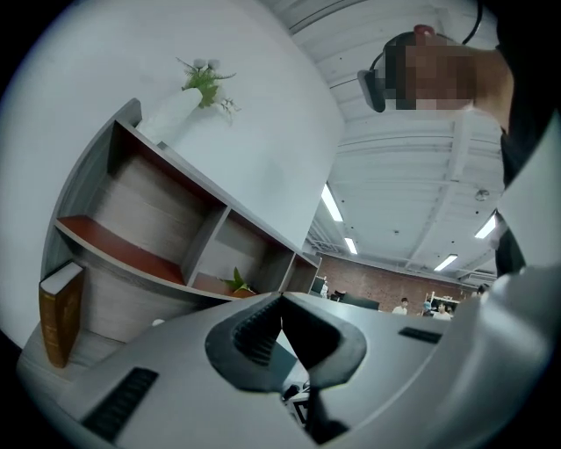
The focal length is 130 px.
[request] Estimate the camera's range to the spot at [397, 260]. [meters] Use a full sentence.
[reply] The spot at [397, 260] has a depth from the camera of 3.527 meters.
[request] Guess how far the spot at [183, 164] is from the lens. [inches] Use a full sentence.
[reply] In this image, the depth of the spot at [183, 164] is roughly 11.5 inches.
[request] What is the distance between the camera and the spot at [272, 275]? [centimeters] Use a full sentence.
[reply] The depth of the spot at [272, 275] is 49.5 centimeters.
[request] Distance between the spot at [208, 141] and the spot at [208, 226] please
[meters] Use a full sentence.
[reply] The real-world distance between the spot at [208, 141] and the spot at [208, 226] is approximately 0.275 meters.
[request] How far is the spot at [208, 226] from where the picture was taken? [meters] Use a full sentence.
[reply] From where the picture was taken, the spot at [208, 226] is about 0.307 meters away.
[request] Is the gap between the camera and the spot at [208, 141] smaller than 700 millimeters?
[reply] Yep.
